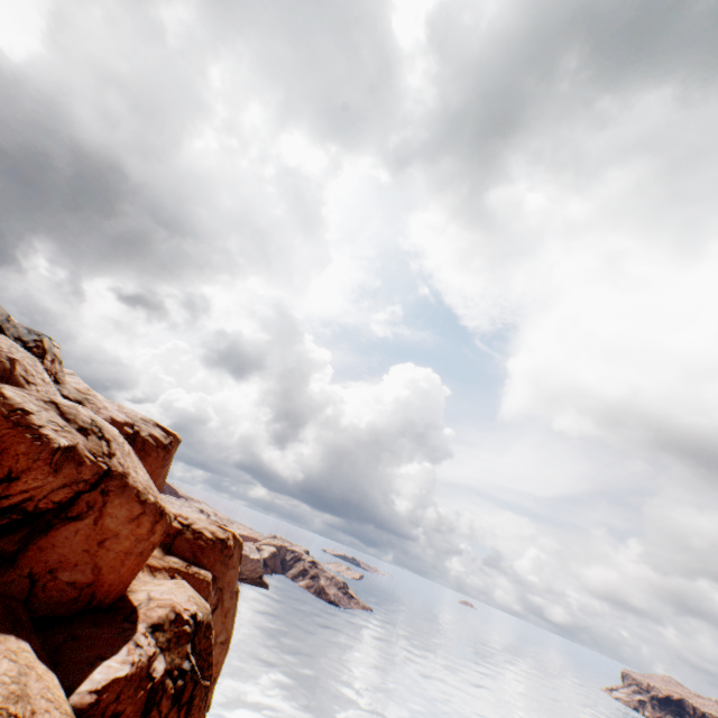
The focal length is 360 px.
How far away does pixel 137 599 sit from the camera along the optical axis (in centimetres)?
2877

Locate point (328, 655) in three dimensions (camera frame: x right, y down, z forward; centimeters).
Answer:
(-675, 6489, 7850)

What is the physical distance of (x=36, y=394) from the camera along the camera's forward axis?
85.4ft

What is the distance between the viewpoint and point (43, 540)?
78.4 ft

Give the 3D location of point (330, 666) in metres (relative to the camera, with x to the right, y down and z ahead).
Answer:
(-5.82, 62.67, 73.06)

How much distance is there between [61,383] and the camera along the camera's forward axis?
3031 cm

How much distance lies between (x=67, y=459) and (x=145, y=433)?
41.0 ft

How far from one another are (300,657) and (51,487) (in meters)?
70.9

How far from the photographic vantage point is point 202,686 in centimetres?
2708

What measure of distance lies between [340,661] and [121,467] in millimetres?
76981

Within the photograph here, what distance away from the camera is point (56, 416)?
84.9ft

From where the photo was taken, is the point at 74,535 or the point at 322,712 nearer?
the point at 74,535

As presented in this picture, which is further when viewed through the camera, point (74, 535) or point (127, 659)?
point (74, 535)

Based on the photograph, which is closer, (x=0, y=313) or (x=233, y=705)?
(x=0, y=313)

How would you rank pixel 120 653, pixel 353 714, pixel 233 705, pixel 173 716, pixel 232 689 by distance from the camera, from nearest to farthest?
pixel 120 653
pixel 173 716
pixel 233 705
pixel 232 689
pixel 353 714

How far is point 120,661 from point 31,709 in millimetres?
6710

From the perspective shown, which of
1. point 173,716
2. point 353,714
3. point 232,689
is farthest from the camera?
point 353,714

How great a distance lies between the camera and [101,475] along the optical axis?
2648 centimetres

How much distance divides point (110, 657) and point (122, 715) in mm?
3080

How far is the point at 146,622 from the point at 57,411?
16.8 meters

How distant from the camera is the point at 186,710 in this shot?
25453 mm

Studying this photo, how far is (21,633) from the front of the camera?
1850cm

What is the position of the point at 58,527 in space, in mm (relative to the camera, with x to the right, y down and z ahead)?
(-20533, 11552, 24562)
